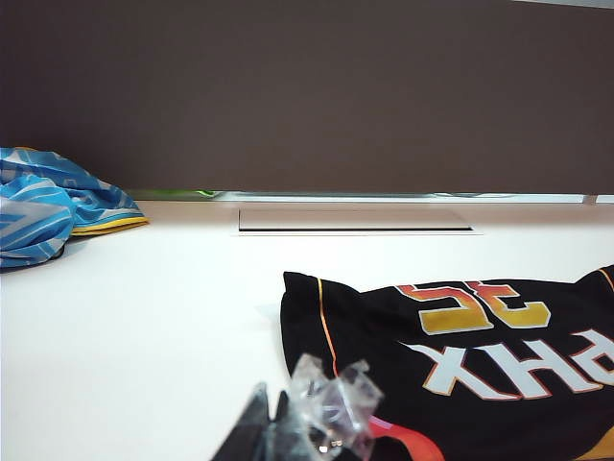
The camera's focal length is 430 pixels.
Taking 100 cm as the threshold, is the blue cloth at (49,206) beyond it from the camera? No.
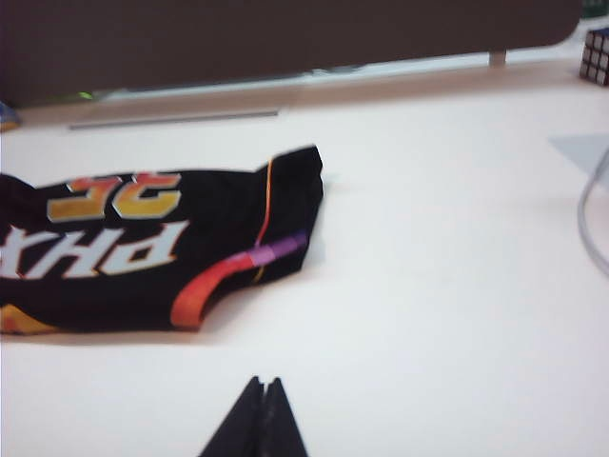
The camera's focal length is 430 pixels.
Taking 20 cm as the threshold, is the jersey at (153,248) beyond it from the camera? Yes.
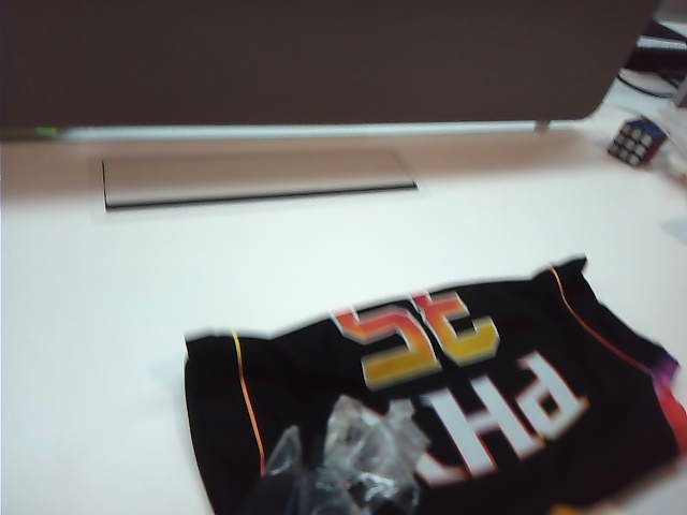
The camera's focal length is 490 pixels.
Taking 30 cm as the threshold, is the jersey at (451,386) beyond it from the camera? Yes.
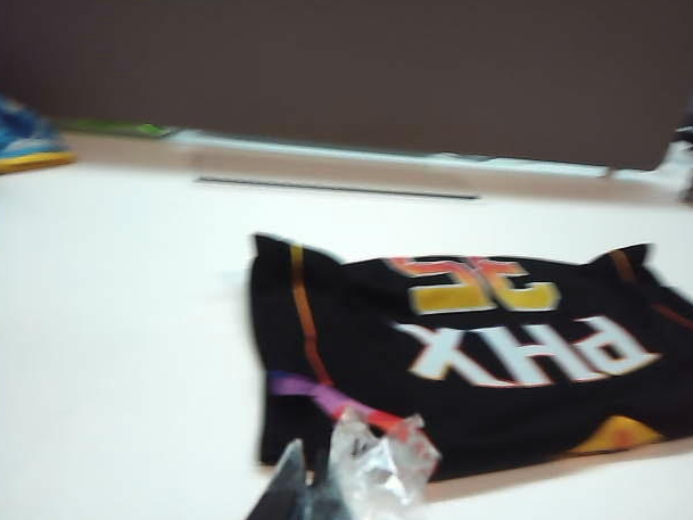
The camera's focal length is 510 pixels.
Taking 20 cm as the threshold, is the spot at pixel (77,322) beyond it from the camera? Yes.
